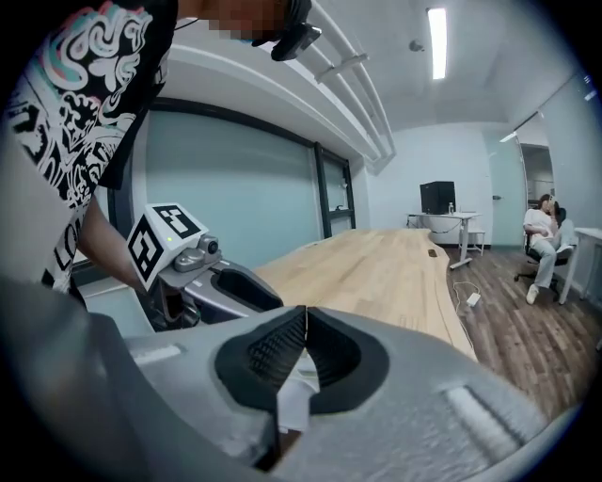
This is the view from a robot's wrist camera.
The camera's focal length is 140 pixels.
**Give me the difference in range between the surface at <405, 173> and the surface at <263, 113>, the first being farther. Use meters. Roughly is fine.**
1.6 m

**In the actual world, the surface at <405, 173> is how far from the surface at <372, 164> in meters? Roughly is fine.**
0.8 m

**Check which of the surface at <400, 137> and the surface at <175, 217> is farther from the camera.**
The surface at <400, 137>

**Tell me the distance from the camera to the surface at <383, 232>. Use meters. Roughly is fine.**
1.1 m

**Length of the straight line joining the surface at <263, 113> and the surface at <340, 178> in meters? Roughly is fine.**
1.6 m

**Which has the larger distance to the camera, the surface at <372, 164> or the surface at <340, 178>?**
The surface at <372, 164>

